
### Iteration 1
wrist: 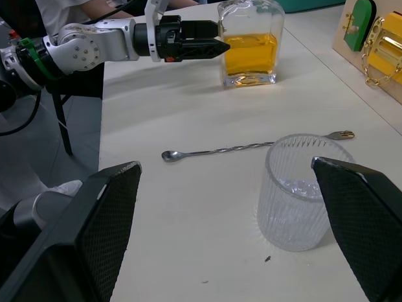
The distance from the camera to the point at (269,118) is 37.0 centimeters.
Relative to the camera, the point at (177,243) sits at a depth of 25.8 centimeters.
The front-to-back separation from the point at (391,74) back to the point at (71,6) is 38.3 centimeters.

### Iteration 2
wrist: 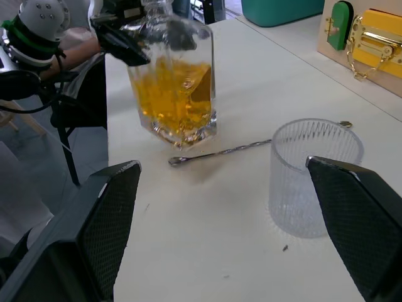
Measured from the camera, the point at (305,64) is 47.3 centimeters away.
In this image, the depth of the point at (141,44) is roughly 24.2 centimeters.
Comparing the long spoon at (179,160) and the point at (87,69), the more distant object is the point at (87,69).

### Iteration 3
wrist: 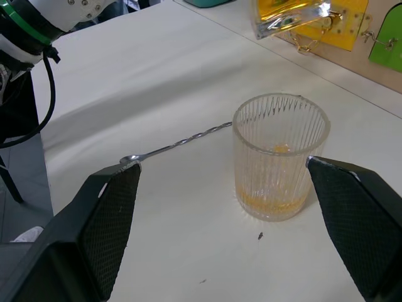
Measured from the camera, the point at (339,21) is 33.0 centimeters away.
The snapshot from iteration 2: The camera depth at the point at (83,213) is 6.1 centimeters.
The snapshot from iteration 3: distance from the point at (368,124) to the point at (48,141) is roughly 41.5 centimeters
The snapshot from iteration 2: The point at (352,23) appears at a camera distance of 38.8 centimeters.
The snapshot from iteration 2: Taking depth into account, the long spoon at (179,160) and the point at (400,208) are 28.2 centimeters apart.
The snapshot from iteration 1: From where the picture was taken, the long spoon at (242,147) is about 33.4 centimeters away.
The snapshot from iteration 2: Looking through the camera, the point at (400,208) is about 6.2 centimeters away.
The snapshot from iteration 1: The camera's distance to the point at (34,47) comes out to 35.2 centimeters.
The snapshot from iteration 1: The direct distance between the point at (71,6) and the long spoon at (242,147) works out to 72.1 centimeters.
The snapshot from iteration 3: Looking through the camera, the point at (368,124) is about 29.0 centimeters away.
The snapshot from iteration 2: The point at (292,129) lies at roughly 22.3 centimeters from the camera.
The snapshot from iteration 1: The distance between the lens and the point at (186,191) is 29.8 centimeters.
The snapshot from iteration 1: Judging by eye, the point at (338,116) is 36.1 centimeters from the camera.
